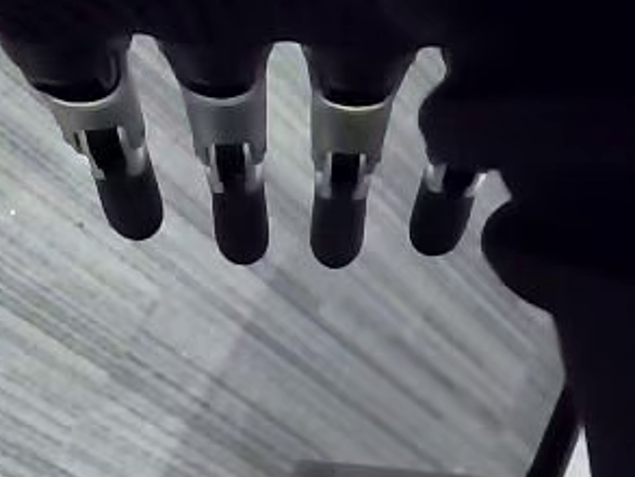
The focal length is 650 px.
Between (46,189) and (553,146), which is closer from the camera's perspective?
(553,146)

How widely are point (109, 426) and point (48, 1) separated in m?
0.571

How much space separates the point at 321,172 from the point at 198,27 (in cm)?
9.6

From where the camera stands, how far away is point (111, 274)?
24.58 inches

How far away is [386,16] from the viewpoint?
0.068 metres

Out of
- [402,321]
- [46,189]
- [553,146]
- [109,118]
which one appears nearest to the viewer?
[553,146]

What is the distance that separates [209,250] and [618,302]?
0.628m

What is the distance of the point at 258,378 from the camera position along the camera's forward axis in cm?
67.2

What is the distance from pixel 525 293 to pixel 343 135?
0.311ft

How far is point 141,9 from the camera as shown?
0.256 feet

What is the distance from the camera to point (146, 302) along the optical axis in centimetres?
63.1

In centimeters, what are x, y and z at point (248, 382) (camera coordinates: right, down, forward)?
(-7.1, 14.8, 66.6)

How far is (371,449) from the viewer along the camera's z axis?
28.31 inches

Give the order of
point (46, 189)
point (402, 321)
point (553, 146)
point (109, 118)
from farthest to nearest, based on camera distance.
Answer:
point (402, 321) → point (46, 189) → point (109, 118) → point (553, 146)

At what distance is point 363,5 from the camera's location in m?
0.069

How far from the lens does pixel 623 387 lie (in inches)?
2.40

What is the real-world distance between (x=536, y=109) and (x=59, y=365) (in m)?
0.596

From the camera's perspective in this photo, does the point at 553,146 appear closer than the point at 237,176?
Yes

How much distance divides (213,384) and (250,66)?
1.903 ft

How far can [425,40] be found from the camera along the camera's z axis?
0.209ft

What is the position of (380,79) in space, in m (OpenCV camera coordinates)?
(0.012, -0.028, 0.123)

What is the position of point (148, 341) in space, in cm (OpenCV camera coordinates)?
(-15.9, 9.8, 62.5)

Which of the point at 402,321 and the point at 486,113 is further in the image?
the point at 402,321
